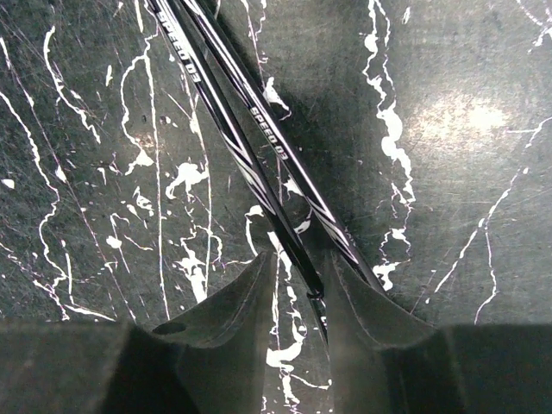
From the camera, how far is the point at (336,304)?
around 10.5 cm

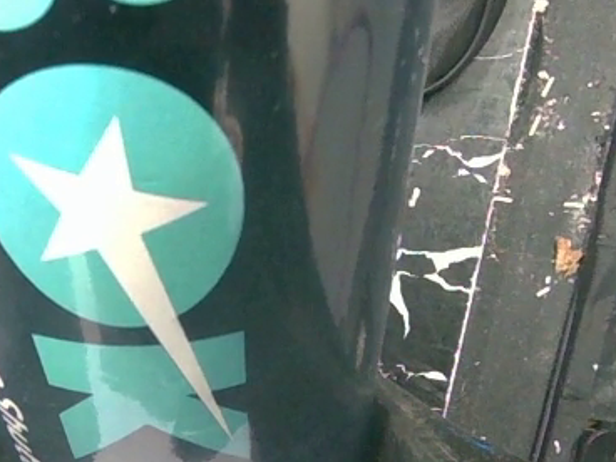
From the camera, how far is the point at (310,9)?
around 6.5 cm

